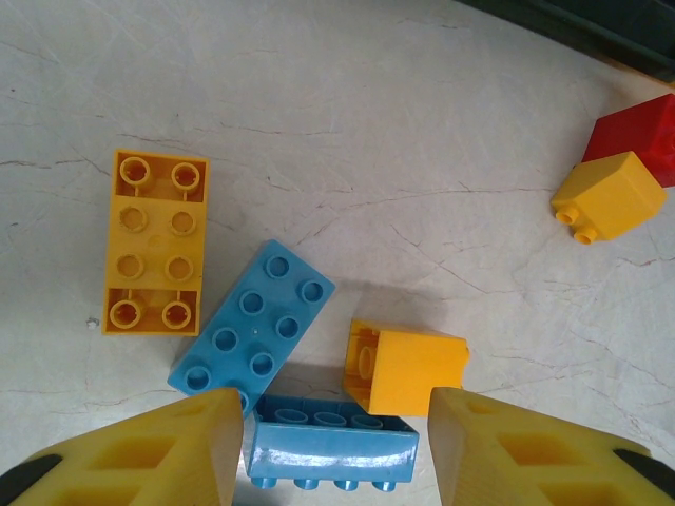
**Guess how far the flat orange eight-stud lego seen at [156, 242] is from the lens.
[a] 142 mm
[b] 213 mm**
a

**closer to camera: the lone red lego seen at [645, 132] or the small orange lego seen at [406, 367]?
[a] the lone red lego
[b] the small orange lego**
b

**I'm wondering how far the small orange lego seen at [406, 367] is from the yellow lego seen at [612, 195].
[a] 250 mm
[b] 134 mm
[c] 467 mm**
b

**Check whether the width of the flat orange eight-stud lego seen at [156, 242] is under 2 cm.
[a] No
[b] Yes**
a

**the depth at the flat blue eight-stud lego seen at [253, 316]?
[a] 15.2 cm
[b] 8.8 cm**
a

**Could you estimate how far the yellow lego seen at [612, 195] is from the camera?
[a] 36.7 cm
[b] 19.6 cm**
b

